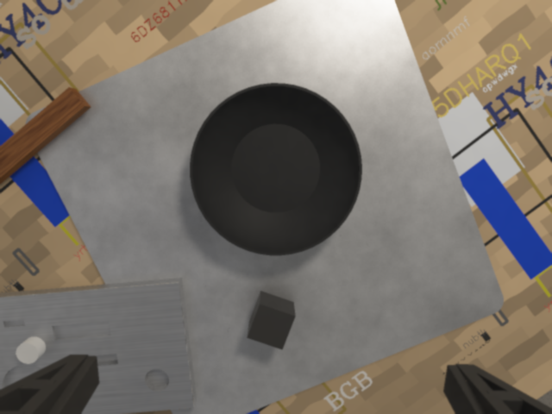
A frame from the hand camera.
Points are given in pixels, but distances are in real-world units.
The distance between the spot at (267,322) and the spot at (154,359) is 12.0 centimeters.
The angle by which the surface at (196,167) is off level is 65°.
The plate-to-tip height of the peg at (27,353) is 1.3 centimeters.
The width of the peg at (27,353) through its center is 2.1 centimeters.
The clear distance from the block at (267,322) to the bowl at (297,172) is 4.7 centimeters.
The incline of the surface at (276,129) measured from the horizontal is 0°.
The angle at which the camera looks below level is 81°.
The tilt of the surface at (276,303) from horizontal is 90°.
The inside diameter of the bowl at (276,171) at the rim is 14.1 centimeters.
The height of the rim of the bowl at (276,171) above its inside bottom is 3.4 centimeters.
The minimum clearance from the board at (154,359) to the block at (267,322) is 6.0 centimeters.
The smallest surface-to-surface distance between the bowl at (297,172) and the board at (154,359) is 7.0 centimeters.
